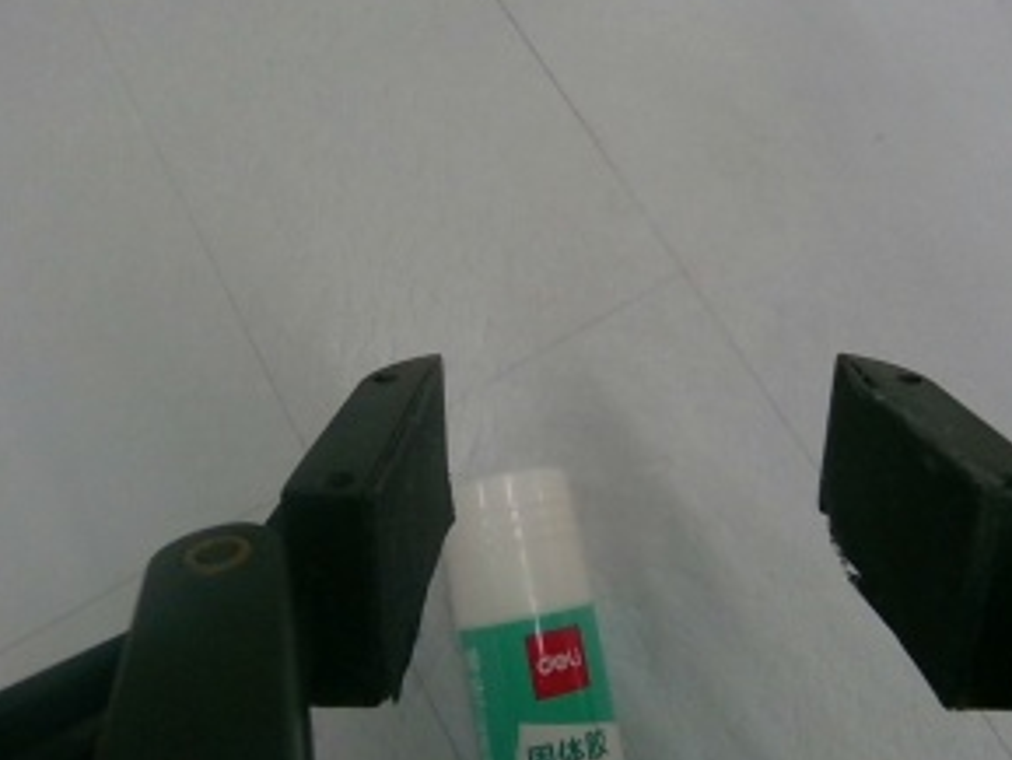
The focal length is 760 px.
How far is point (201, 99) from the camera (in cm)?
18.5
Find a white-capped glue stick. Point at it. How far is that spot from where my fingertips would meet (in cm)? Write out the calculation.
Where the fingertips would meet: pixel (629, 428), depth ≈ 11.2 cm
White-capped glue stick: pixel (516, 565), depth ≈ 13.4 cm
Forward = object depth - fingertip depth = 13.4 - 11.2 = 2.2 cm
Right of the fingertips ≈ -1.8 cm
Down from the fingertips ≈ 2.6 cm
Total distance = sqrt(forward^2 + right^2 + down^2) = sqrt(2.2^2 + (-1.8)^2 + 2.6^2) = 3.9 cm
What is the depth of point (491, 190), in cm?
17.9
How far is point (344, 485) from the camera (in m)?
0.073
